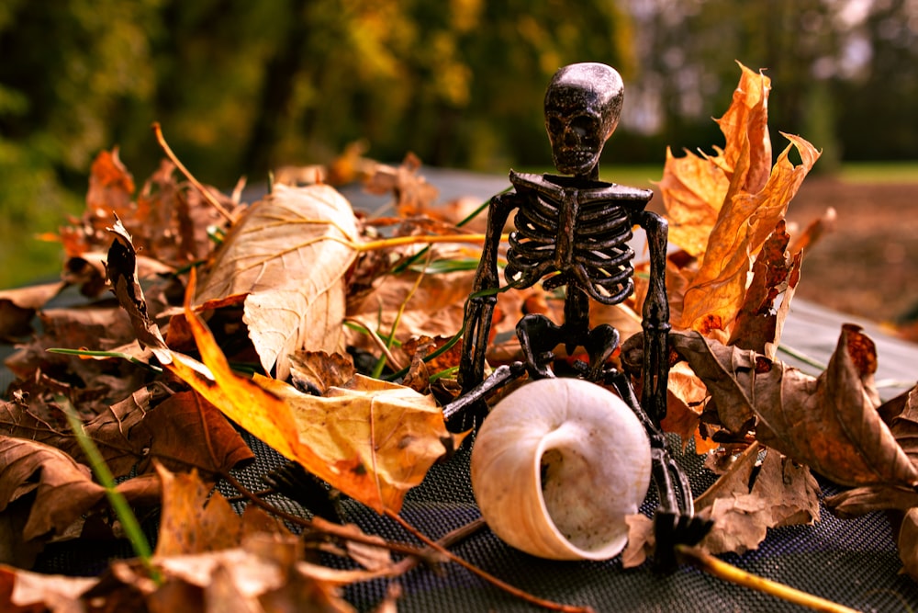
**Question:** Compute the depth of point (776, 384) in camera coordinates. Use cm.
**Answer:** 26.8 centimeters.

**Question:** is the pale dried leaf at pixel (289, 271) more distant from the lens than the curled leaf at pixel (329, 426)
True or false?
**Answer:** True.

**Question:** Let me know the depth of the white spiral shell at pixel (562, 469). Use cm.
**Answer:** 25.2 centimeters.

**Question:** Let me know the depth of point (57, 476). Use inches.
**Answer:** 10.2 inches.

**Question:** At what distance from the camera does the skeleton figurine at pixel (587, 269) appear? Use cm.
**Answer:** 27.8 centimeters.

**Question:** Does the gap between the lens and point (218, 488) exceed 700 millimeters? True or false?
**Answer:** False.

